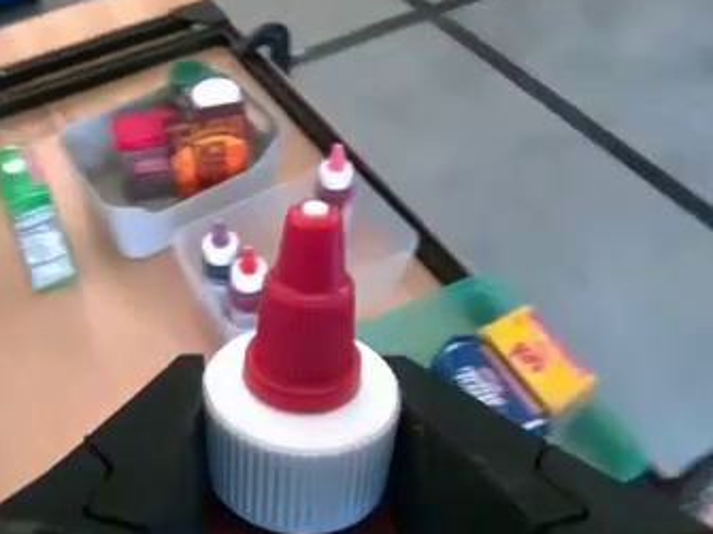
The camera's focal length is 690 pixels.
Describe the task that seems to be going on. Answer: Small bottles and packages seem to be getting sorted into separate bins.
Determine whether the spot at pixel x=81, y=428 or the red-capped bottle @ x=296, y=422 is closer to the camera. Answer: Checking the spot at pixel x=81, y=428 against the red-capped bottle @ x=296, y=422, the one with less depth is the red-capped bottle @ x=296, y=422.
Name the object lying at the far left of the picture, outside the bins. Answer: It is a small, mostly green package or container with a whitish label.
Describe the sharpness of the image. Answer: Soft and somewhat blurry.
